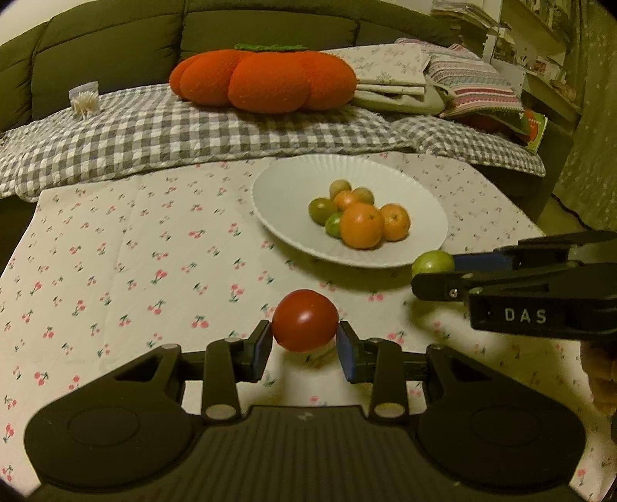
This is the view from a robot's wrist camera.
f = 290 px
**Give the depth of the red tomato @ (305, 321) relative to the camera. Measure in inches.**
5.6 inches or so.

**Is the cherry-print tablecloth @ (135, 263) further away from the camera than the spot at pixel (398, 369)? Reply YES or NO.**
YES

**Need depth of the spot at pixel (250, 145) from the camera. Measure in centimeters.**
That's 40.7 centimeters.

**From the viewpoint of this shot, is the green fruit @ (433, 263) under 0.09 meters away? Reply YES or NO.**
NO

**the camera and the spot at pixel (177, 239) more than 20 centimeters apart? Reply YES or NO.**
YES

